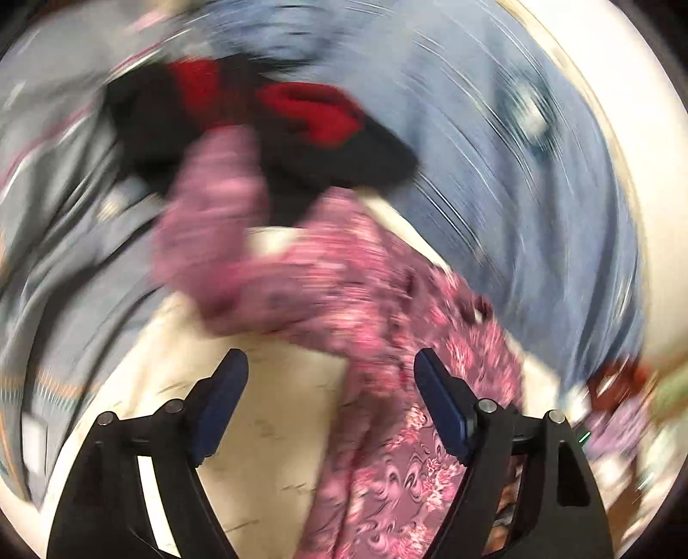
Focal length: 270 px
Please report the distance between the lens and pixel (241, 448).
About 14 centimeters.
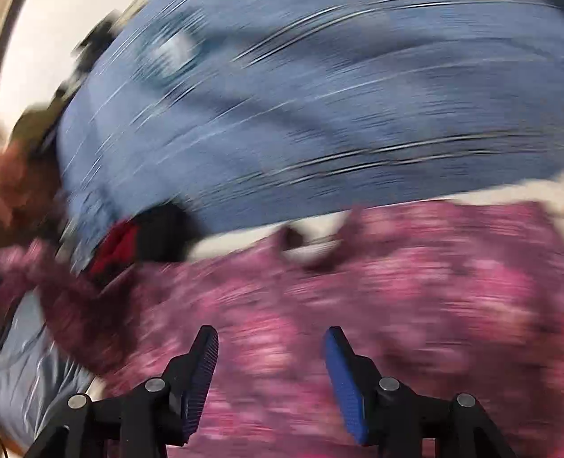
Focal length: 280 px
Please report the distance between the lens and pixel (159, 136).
About 35 centimeters.
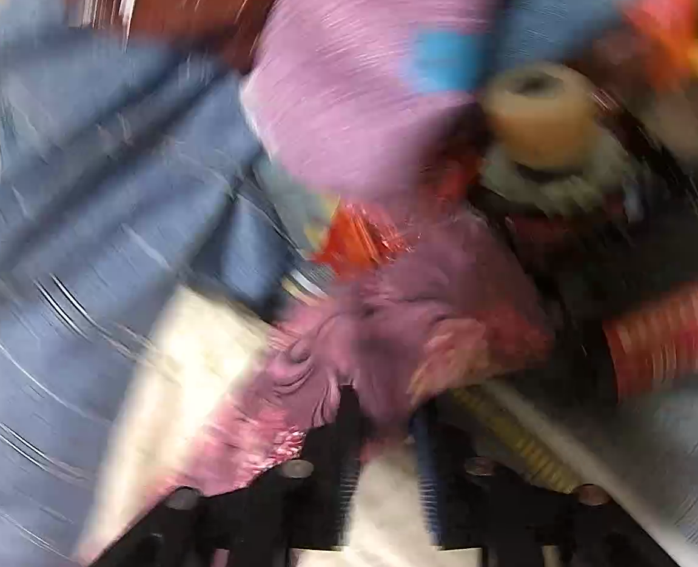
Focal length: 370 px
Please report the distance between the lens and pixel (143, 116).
About 23 centimeters.
